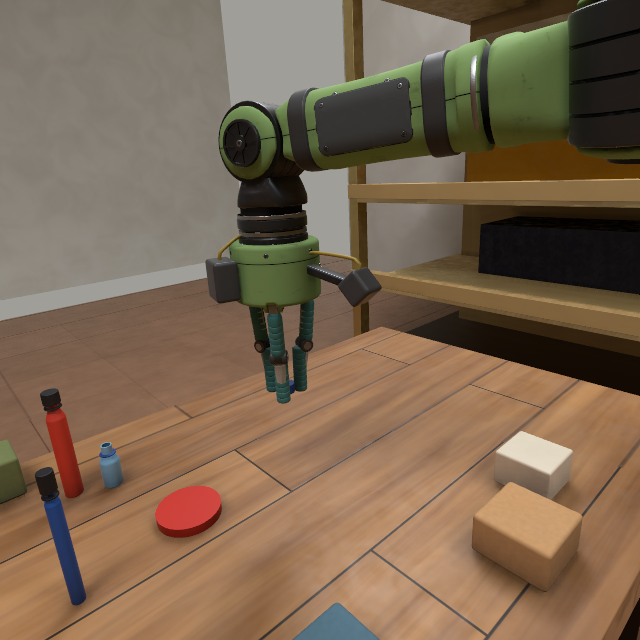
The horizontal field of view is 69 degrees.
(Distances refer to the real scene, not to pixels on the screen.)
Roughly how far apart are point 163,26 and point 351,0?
426.4 cm

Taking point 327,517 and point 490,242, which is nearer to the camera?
point 327,517

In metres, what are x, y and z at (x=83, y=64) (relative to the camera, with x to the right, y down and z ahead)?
(-2.509, -2.710, 4.954)

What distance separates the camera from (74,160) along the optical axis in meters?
5.07

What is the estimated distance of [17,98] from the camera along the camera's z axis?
463.5cm

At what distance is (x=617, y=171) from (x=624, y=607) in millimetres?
2235

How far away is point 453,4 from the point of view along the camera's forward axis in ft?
7.94

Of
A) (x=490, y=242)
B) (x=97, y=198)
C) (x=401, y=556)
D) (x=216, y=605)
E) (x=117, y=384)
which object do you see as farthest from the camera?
(x=97, y=198)

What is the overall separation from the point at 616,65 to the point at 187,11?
6.64m

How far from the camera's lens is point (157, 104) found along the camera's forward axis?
5.54 metres

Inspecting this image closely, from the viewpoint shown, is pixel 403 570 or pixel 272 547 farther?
pixel 272 547

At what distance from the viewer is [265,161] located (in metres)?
0.38

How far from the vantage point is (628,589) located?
1.272 feet

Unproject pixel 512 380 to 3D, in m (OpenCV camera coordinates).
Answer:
(0.315, 0.099, 0.763)

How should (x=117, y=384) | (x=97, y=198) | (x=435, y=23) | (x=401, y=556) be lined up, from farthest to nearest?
(x=97, y=198) → (x=435, y=23) → (x=117, y=384) → (x=401, y=556)

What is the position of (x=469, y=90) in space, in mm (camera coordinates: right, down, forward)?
(92, -141, 286)

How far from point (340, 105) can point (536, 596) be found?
0.42m

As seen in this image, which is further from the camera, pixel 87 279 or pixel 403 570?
pixel 87 279

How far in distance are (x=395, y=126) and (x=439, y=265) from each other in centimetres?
264.0

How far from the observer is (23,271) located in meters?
4.96

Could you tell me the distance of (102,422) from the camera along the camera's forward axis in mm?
2292

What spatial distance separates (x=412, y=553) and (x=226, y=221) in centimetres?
637.0

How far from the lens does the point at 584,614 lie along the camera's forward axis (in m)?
0.37
